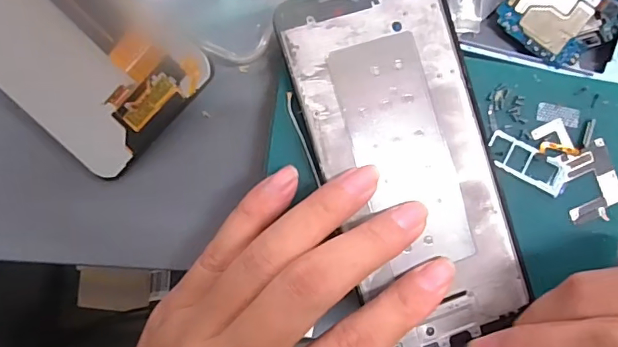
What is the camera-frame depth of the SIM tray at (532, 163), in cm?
21.3
